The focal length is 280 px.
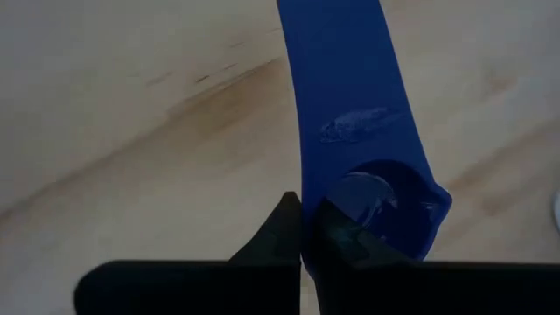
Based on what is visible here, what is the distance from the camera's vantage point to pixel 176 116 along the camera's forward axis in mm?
160

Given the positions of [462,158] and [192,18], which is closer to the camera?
[192,18]

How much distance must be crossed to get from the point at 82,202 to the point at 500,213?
0.982 feet

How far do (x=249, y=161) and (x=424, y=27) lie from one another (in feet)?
0.461

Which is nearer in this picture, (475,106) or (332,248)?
(332,248)

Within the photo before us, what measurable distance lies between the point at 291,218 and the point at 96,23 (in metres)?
0.143

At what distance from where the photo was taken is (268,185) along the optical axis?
0.591ft

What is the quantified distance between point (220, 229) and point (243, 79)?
0.094 m

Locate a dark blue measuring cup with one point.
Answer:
(351, 131)

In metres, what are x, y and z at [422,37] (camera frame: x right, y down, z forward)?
(0.090, -0.080, 0.181)

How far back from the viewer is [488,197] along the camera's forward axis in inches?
8.74

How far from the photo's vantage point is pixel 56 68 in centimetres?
14.2

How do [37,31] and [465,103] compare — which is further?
[465,103]

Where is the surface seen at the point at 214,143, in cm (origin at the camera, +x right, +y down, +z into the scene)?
(-4.0, -1.0, 16.7)

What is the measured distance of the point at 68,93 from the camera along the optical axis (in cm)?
14.6

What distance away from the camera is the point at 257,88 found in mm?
166

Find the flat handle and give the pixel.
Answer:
[337, 60]

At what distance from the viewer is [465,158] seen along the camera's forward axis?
20.9 cm

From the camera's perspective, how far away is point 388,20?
6.84 inches
